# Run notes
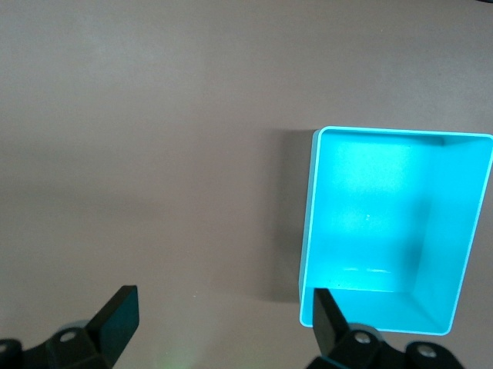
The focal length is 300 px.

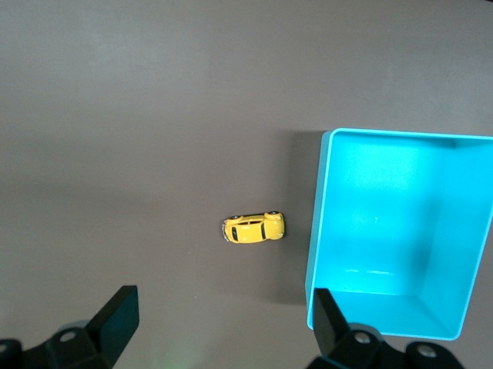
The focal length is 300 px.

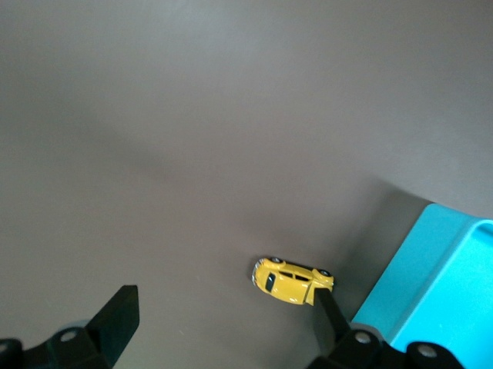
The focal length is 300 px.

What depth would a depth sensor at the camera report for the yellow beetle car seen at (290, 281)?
37.4 centimetres
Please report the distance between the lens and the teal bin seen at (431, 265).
30.7 centimetres
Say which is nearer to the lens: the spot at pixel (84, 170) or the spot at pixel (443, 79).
the spot at pixel (443, 79)
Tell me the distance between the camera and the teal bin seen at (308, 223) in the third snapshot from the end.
44.7 centimetres
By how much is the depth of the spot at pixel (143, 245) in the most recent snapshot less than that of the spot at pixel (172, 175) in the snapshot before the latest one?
10.8 centimetres
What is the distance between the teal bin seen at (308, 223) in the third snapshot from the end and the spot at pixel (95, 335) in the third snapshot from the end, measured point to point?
36.6 centimetres
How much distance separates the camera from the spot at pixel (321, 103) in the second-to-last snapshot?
48.2 centimetres
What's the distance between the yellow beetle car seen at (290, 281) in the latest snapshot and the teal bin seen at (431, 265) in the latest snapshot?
15.7 centimetres
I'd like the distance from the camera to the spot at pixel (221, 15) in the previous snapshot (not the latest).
45.8 centimetres
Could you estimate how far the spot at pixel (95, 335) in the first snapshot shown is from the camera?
11.2 centimetres
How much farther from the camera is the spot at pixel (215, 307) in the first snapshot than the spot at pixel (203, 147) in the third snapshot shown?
20.7 centimetres
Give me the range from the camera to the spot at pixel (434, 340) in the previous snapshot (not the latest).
56.3 centimetres
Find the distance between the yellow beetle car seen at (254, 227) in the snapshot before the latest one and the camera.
50.2 centimetres
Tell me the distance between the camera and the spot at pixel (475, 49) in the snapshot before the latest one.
45.3 centimetres
